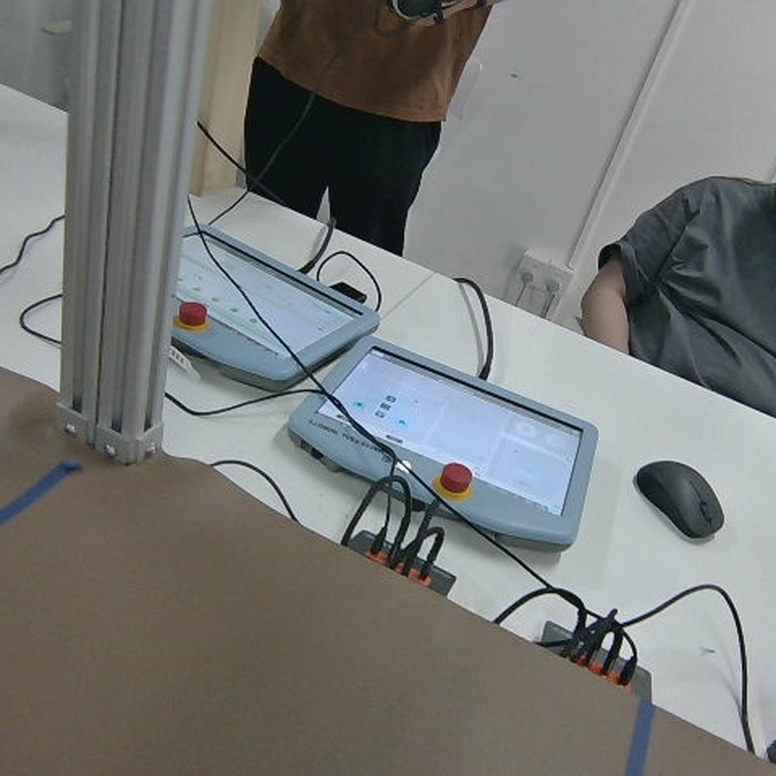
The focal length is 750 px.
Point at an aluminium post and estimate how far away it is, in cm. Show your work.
Pixel: (118, 227)
Edges: (64, 220), (182, 233)
Size in the image = √((182 − 64)² + (233 − 220)²) = 119 px
True size ≈ 6.8 cm
Depth = focal length × true size ÷ size in the image = 750 × 6.8 ÷ 119 = 42.9 cm
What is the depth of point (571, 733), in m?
0.436
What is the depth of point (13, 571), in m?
0.420
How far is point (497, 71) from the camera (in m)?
2.149
